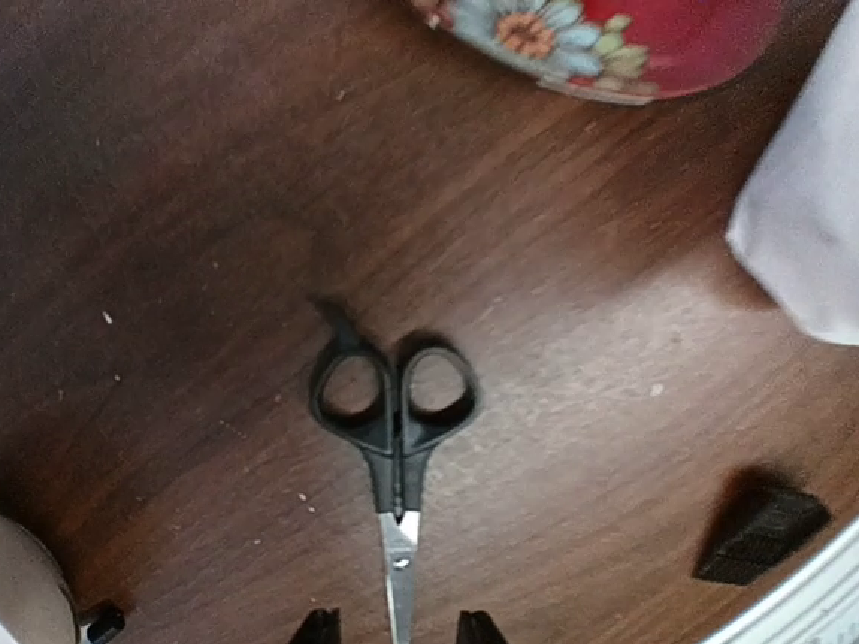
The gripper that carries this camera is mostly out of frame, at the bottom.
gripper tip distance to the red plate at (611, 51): 16.7 cm
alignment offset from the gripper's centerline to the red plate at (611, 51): 6.4 cm to the right / 12.6 cm up
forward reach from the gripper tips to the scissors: 7.8 cm
